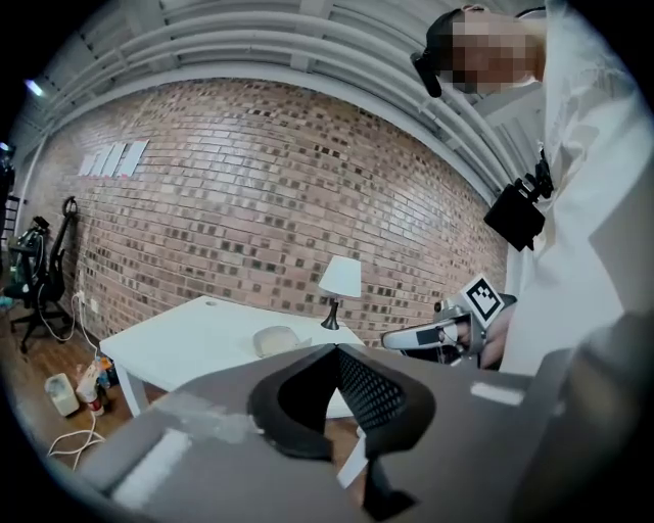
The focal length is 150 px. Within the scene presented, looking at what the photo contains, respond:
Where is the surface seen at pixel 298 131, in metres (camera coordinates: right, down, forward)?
(-0.205, -0.847, 0.797)

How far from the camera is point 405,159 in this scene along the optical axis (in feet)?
3.311

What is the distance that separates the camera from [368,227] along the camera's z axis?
92.4 centimetres

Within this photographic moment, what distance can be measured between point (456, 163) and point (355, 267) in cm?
163.7

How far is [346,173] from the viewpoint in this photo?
2.901 feet

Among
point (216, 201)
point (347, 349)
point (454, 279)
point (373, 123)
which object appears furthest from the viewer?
point (454, 279)

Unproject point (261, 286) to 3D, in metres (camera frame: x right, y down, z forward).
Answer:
(-0.368, 0.122, 0.767)

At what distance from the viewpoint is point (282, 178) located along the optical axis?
2.574 feet

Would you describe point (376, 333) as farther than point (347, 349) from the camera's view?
Yes

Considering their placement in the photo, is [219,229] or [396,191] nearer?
[219,229]

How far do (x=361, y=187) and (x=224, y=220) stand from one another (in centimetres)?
82.4

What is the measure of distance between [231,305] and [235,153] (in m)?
0.857

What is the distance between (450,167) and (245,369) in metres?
1.948

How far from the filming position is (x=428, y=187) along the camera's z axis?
107.2cm

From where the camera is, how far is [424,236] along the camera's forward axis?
1052 mm

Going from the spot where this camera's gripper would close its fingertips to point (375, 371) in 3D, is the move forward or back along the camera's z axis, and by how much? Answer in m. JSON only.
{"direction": "back", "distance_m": 0.040}

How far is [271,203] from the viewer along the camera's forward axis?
773mm

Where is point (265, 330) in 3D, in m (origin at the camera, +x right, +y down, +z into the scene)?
(-0.208, 0.212, 0.443)

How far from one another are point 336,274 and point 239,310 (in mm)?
501

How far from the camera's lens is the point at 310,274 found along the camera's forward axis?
835mm

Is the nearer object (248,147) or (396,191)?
(248,147)

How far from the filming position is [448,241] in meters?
1.132

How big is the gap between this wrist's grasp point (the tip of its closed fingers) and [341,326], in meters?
0.753

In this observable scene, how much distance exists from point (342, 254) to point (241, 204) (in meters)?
0.627

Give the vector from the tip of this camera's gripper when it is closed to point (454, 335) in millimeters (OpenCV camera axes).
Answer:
(166, 49, 62)

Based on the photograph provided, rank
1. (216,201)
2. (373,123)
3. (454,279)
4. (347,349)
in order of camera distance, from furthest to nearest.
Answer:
(454,279) → (373,123) → (216,201) → (347,349)

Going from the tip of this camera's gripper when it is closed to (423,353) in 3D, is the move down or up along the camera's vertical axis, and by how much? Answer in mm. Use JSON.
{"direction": "down", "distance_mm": 83}
